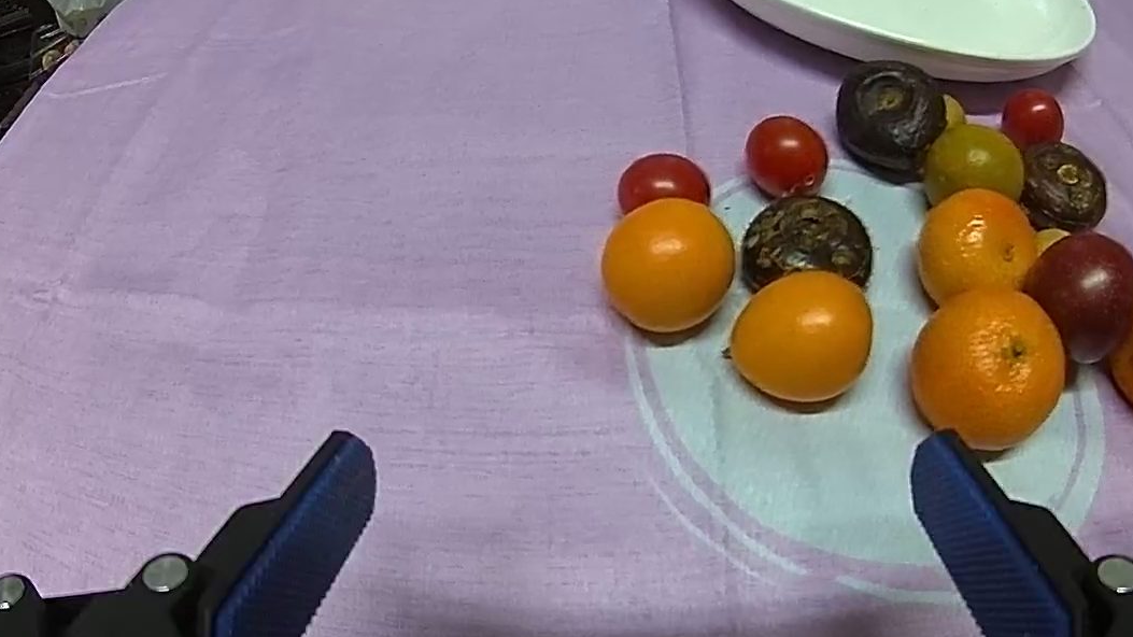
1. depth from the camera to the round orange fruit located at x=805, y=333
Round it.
Around 16 cm.
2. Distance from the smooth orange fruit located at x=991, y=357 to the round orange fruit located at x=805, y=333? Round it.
Around 5 cm.
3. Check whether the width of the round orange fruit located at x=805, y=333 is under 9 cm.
Yep.
